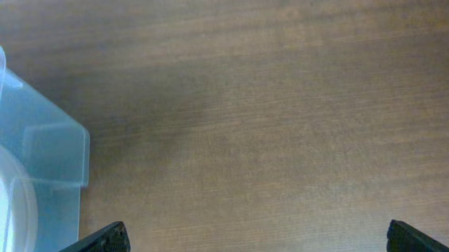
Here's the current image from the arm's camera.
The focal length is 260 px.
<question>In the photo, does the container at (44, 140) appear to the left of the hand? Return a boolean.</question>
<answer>true</answer>
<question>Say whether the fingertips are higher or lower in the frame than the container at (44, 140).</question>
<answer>lower</answer>
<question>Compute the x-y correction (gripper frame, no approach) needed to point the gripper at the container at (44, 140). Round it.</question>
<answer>left by 23cm, then down by 4cm</answer>
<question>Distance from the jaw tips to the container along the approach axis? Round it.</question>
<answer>18cm</answer>
